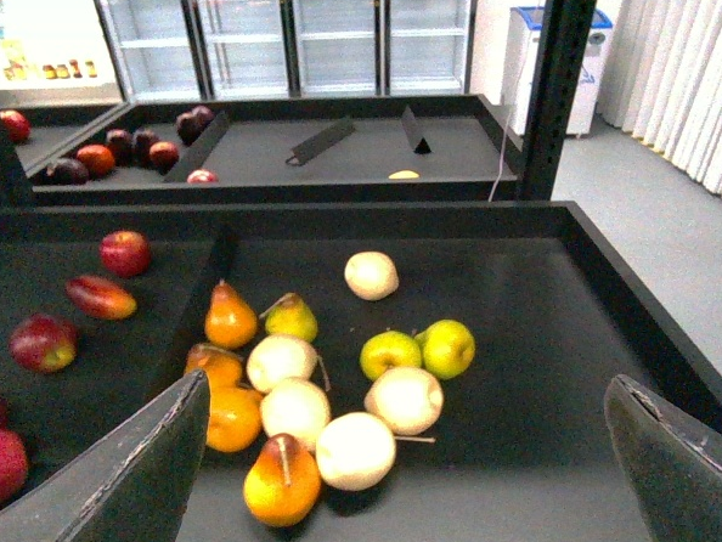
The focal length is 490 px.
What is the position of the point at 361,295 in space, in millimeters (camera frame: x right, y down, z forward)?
(1, 41, 800)

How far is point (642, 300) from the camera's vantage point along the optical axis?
68.3 centimetres

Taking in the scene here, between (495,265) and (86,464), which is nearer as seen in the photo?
(86,464)

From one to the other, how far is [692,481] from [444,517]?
46.9cm

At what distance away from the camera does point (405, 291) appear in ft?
2.72

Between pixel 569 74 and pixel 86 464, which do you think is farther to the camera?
pixel 569 74

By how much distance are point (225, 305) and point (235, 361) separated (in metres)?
0.10

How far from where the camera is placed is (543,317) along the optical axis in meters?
0.76

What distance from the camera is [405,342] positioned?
0.64 m

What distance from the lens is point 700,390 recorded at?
1.773ft

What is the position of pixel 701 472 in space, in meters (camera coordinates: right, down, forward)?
(0.052, 0.031, 0.072)

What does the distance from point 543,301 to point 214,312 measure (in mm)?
522

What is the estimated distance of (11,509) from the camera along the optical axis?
0.06 m

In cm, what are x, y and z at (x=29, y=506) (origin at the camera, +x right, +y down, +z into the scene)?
(-4.4, 3.1, 6.3)

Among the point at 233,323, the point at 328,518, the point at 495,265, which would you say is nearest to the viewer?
the point at 328,518

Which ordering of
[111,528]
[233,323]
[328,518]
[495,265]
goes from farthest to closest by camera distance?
[495,265]
[233,323]
[328,518]
[111,528]

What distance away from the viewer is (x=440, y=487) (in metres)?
0.52

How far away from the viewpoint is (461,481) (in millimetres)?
520

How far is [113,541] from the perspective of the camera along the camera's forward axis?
68 mm

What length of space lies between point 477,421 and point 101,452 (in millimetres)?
567

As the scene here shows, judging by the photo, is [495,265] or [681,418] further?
[495,265]

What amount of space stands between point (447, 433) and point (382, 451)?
4.28 inches
